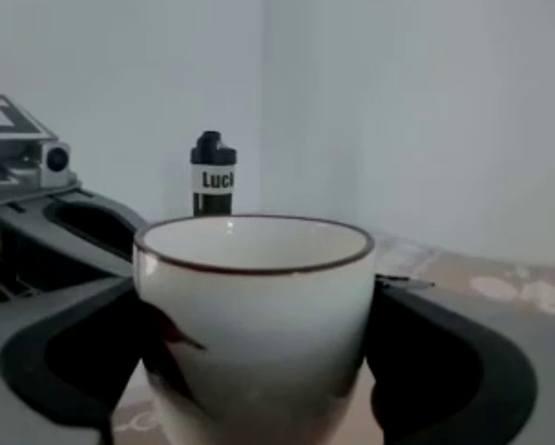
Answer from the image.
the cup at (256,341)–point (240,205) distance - 82 centimetres
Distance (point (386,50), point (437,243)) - 42 centimetres
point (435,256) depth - 48 centimetres
